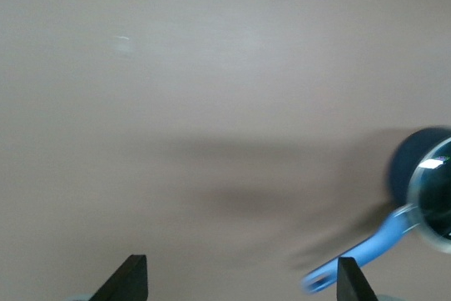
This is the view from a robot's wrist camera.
How far back from the lens is the handle at pixel (366, 252)? Measure in cm. Digits only. 42.7
How much further along its pointing direction must the tool tip go to reach the level of the pot at pixel (444, 188)? Measure in cm. Digits only. 25.2
How far does the handle at pixel (366, 252) sit to either side of the jaws? Measure in cm. Digits only. Positive means right. +14.6
How far does the pot at pixel (444, 188) sit to either side of the jaws? Measure in cm. Digits only. Use signs: + is right. +24.5
